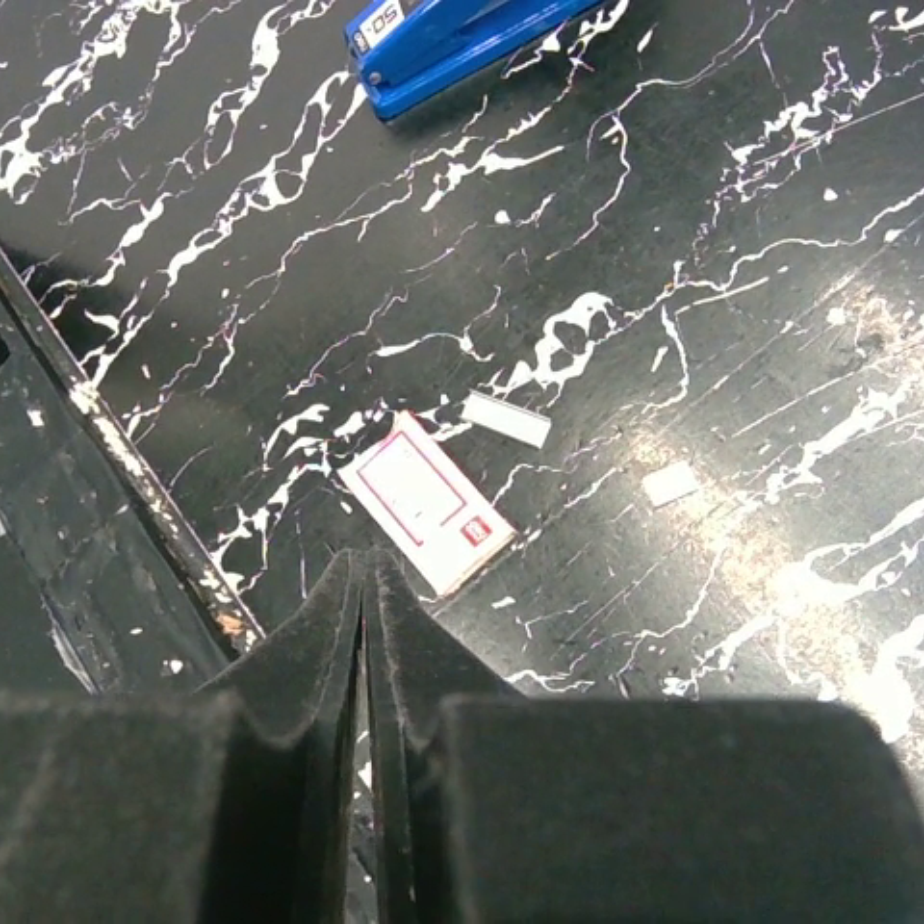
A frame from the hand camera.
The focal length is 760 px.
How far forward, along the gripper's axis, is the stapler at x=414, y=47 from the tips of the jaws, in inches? 10.5in
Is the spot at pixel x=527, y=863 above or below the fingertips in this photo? below
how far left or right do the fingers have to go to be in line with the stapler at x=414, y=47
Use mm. 20mm right
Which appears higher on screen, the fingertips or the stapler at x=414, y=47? the stapler at x=414, y=47
